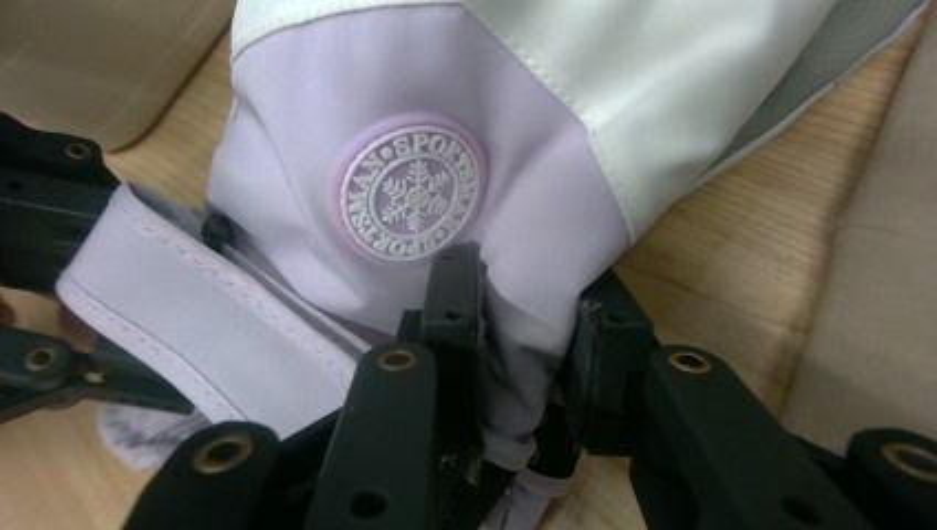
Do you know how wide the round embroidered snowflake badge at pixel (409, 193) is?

1.0 in

